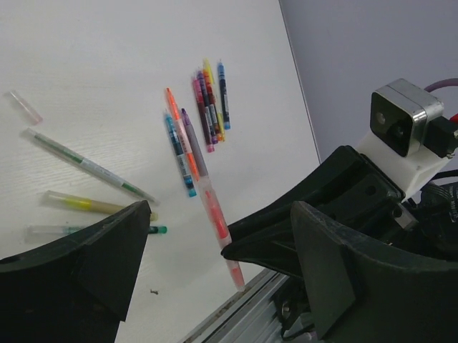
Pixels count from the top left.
Along the approach vector, what's the offset from the TCP to the yellow pen located at (x=207, y=68)?
A) 334 millimeters B) 1282 millimeters C) 655 millimeters
=> A) 334 millimeters
Tell me if the yellow pen located at (x=207, y=68) is further right than the fingers.
A) Yes B) No
=> B) No
